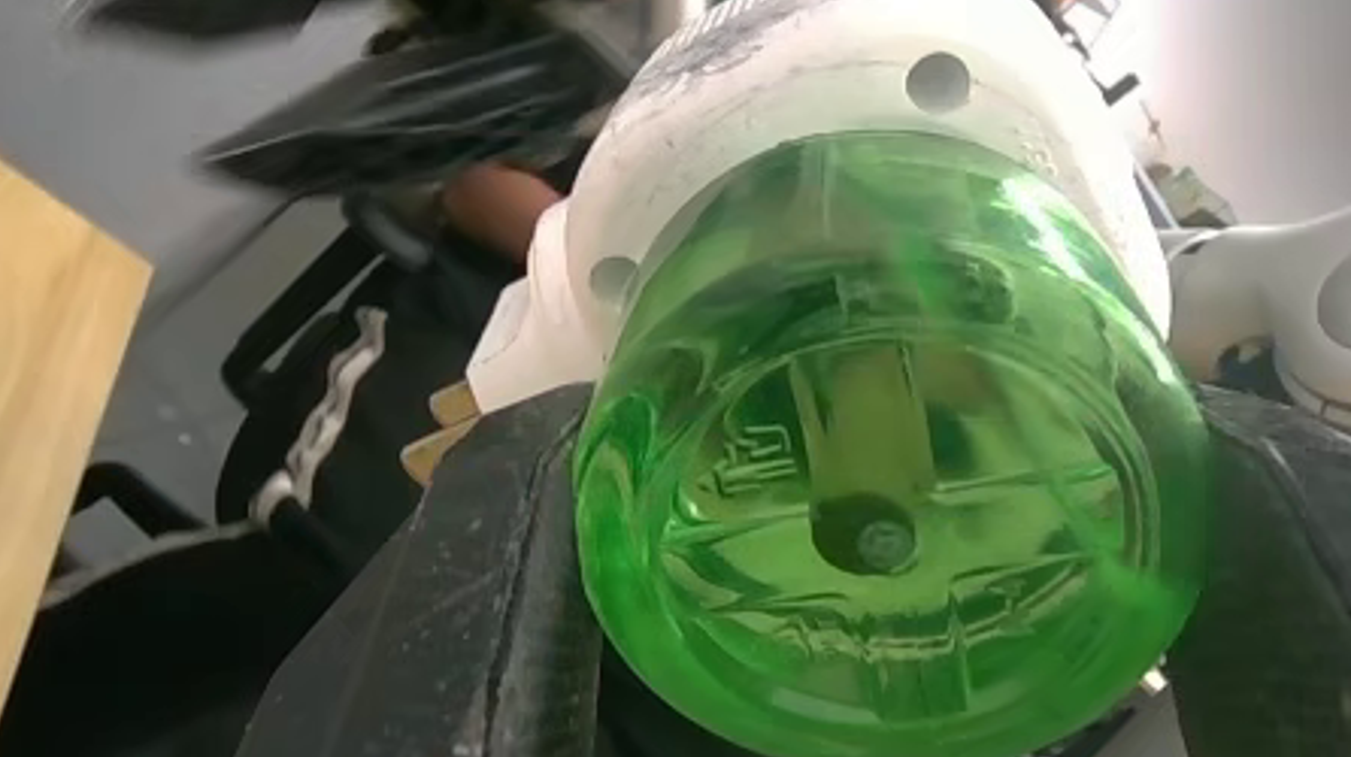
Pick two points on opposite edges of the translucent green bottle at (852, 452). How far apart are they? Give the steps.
Real size ≈ 4.1 cm
Endpoints: (580, 452), (1204, 452)
Apparent size = 1204 - 580 = 624 px
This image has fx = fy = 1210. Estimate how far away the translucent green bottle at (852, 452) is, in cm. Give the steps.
Depth = focal length * real size / apparent size = 1210 * 4.1 / 624 = 8.0 cm
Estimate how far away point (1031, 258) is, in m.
0.079
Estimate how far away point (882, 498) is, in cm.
8.1
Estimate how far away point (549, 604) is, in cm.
7.3
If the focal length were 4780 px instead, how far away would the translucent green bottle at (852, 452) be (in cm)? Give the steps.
Depth = focal length * real size / apparent size = 4780 * 4.1 / 624 = 31.4 cm
